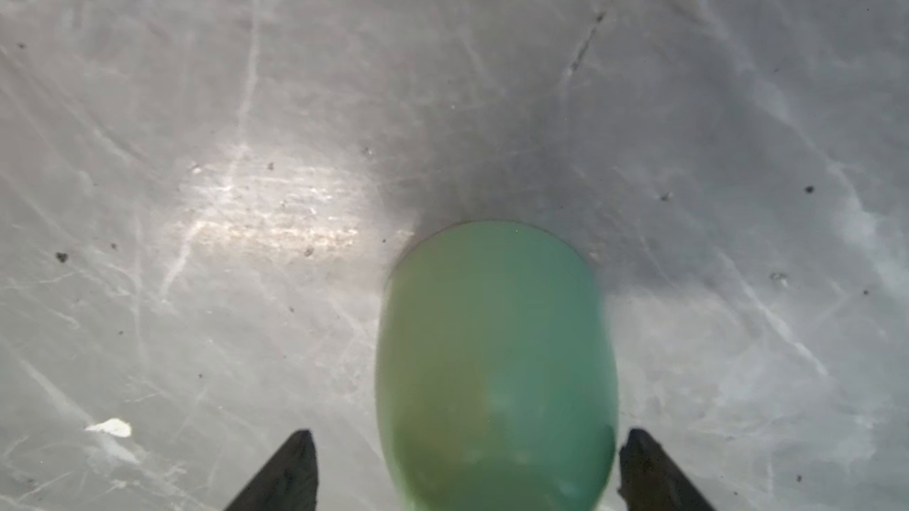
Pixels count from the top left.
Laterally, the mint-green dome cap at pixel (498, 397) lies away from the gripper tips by 0.5 cm to the right.
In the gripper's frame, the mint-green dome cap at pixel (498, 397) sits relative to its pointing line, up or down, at 1.6 cm up.
